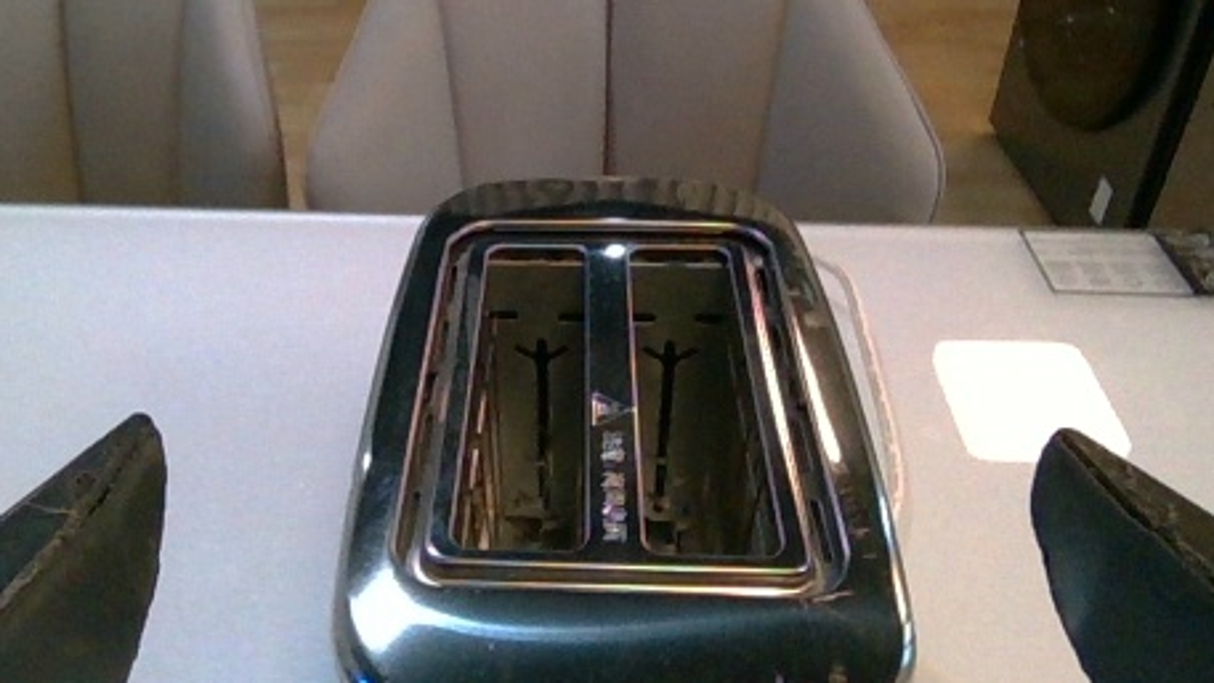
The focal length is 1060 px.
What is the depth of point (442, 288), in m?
0.376
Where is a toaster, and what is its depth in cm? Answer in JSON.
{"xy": [625, 609], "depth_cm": 26.0}
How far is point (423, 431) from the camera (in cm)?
31.5
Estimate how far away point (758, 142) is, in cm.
88.2
